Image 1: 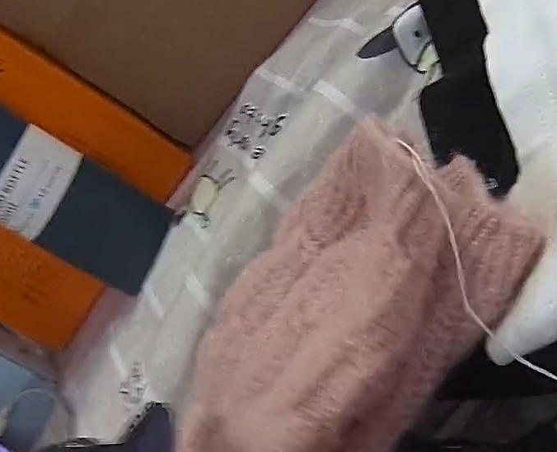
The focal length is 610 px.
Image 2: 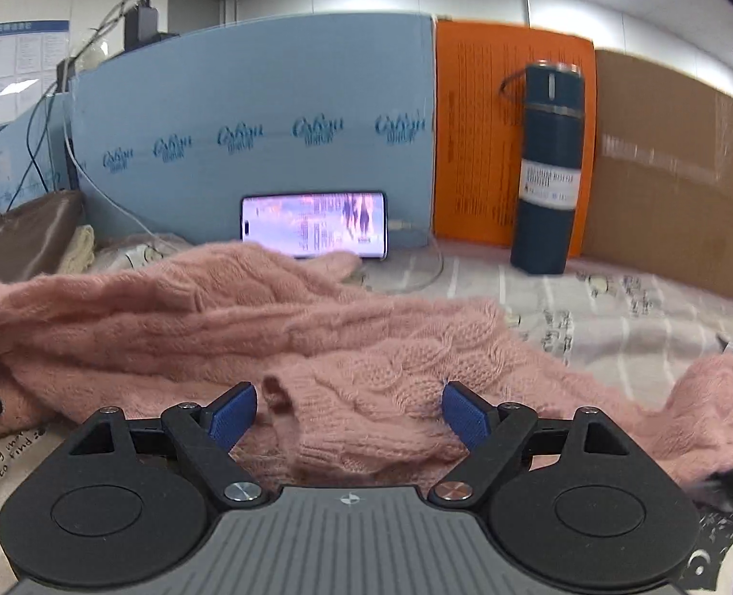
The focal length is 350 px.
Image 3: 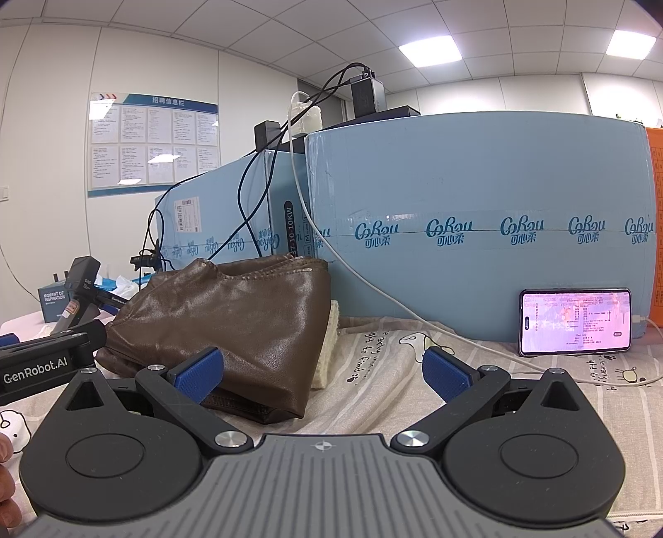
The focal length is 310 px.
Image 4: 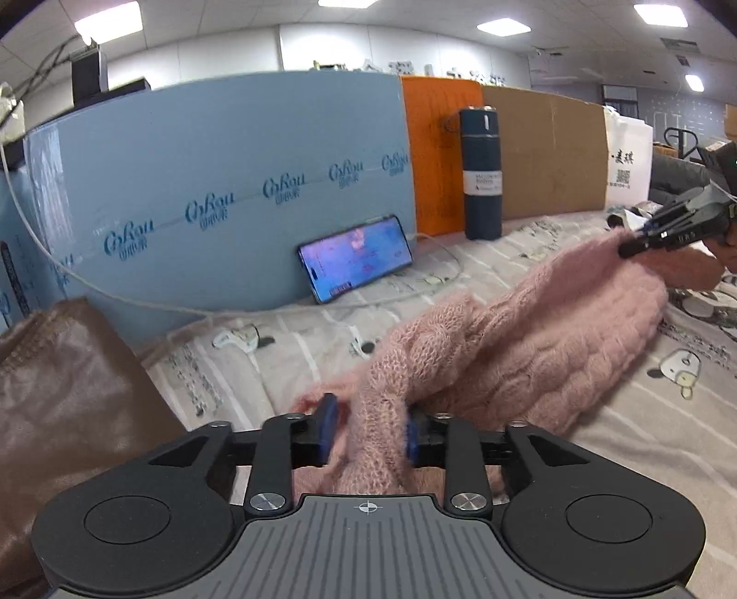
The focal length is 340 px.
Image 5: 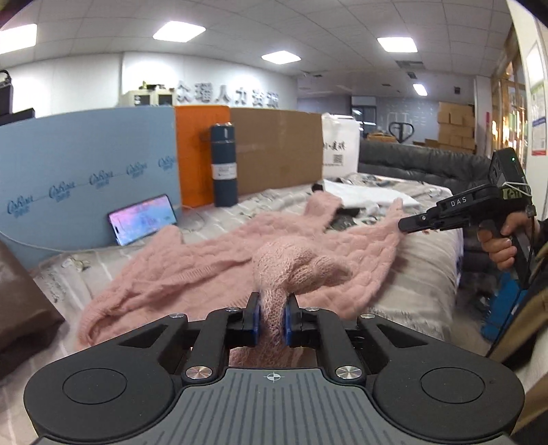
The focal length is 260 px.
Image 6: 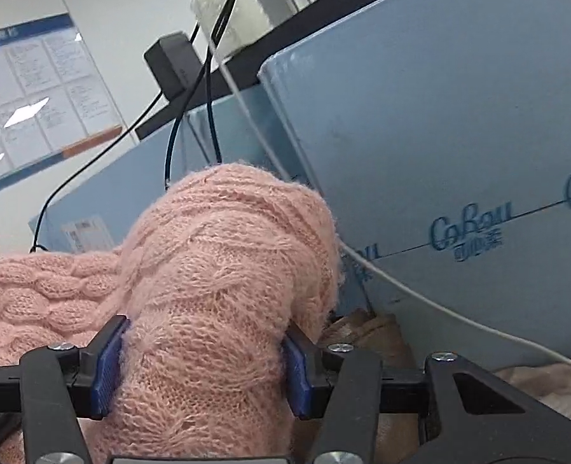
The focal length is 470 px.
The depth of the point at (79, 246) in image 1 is 366 millimetres.
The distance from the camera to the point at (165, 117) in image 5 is 499 millimetres.
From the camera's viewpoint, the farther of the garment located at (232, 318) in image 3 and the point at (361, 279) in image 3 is the point at (361, 279) in image 3.
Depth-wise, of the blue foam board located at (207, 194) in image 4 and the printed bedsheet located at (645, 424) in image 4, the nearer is the printed bedsheet.
